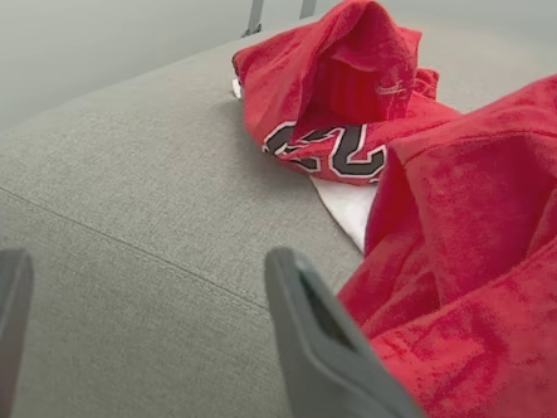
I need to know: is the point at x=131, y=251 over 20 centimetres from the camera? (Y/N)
Y
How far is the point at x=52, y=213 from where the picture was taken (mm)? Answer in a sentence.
The camera sees the point at x=52, y=213 at a depth of 417 millimetres.
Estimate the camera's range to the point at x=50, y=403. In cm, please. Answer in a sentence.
The z-distance from the camera to the point at x=50, y=403 is 43.8 centimetres.
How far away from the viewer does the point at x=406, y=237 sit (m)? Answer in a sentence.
The point at x=406, y=237 appears at a camera distance of 0.235 metres.
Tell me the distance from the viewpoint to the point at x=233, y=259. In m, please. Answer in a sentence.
The depth of the point at x=233, y=259 is 0.388 metres.
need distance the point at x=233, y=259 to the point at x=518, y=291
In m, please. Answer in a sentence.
A straight line from the point at x=233, y=259 to the point at x=518, y=291 would be 0.215 metres long.
